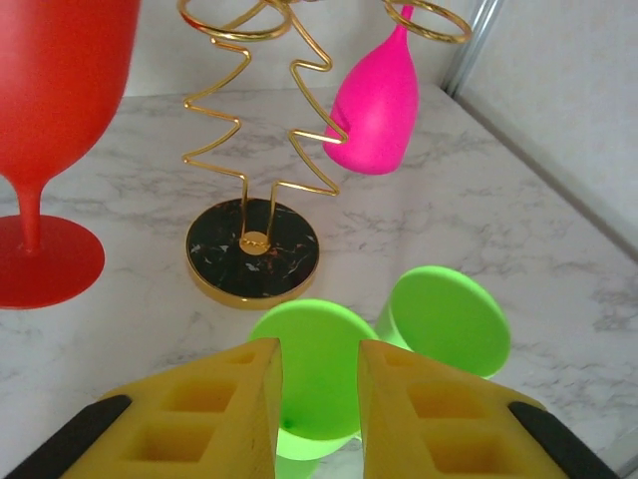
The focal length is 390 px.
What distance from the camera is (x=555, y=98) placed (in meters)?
0.714

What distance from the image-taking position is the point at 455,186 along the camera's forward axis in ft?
2.098

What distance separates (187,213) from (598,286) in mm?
572

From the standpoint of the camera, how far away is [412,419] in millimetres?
59

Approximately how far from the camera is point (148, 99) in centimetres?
63.7

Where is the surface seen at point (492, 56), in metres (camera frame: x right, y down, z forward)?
(0.367, -0.380, 0.810)

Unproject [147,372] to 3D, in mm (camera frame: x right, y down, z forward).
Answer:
(-156, 123, 353)

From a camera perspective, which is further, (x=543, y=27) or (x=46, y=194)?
(x=543, y=27)

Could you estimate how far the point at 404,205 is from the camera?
582mm

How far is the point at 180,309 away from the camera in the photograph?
15.79 inches

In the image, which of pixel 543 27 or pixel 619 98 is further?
pixel 543 27

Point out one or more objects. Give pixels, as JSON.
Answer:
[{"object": "red plastic wine glass", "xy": [58, 90]}, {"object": "pink plastic wine glass", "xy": [377, 100]}]

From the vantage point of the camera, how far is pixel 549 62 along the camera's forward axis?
710mm

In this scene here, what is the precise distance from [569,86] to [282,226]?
59.3 centimetres

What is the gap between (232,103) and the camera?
67.6 centimetres

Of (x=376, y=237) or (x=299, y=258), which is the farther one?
(x=376, y=237)

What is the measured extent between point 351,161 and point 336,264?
0.515ft

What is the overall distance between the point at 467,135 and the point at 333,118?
1.613ft
